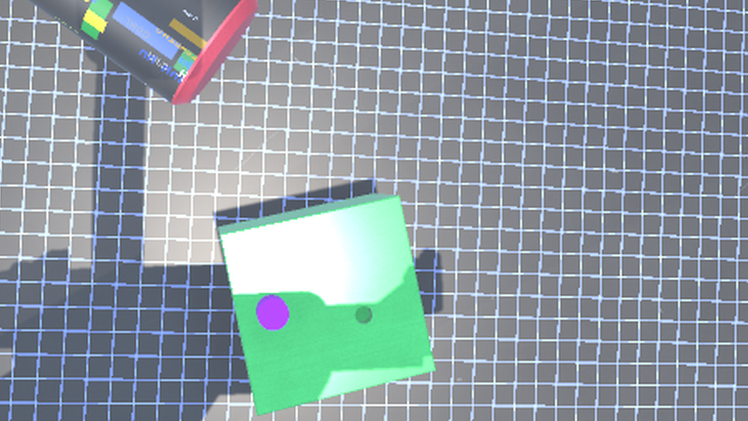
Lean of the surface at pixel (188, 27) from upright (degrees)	83
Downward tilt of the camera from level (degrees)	77
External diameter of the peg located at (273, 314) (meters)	0.011
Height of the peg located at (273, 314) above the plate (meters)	0.009
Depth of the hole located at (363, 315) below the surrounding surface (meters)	0.005
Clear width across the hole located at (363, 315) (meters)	0.006
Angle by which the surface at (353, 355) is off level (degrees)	0
